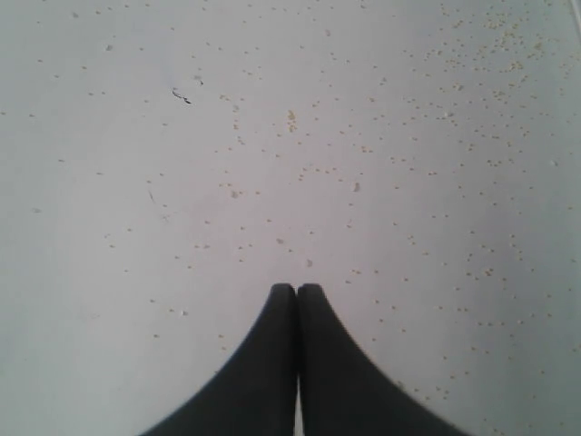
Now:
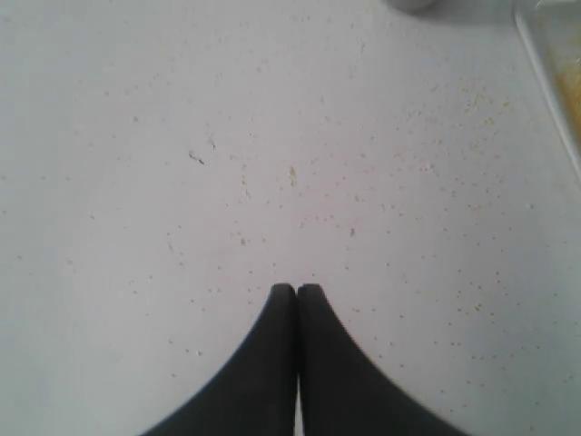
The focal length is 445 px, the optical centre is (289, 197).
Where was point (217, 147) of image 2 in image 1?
[206, 84]
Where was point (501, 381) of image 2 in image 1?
[508, 352]
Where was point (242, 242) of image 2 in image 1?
[233, 194]
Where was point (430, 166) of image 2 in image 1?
[448, 115]
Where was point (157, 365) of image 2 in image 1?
[138, 327]
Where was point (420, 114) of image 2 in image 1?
[440, 54]
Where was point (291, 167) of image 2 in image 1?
[291, 111]
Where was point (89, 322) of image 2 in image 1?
[61, 278]
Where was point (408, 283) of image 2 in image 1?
[416, 245]
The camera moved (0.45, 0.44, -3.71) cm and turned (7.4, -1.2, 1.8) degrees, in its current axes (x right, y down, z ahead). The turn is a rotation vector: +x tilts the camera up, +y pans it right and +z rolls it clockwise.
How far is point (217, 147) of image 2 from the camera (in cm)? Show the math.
In image 1: (206, 84)
Lens distortion: small
With the camera's turn undone = (206, 84) rotated by (-7.4, 1.2, -1.8) degrees = (215, 146)
Parallax in x = 215 - 217 = -2 px, too small to triangulate
Depth by eye ≈ 34.8 cm
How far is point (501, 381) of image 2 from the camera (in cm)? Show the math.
In image 1: (508, 352)
Lens distortion: small
With the camera's turn undone = (508, 352) rotated by (-7.4, 1.2, -1.8) degrees = (538, 414)
Parallax in x = 538 - 501 = 37 px
Pixels from centre = 538 - 289 = 249 px
Depth = (focal length × move right - pixels from centre × move ahead) / parallax = (445 × 0.45 - 249 × (-3.71)) / 37 = (200.25 - (-923.79)) / 37 = 1124.04 / 37 = 30.4 cm
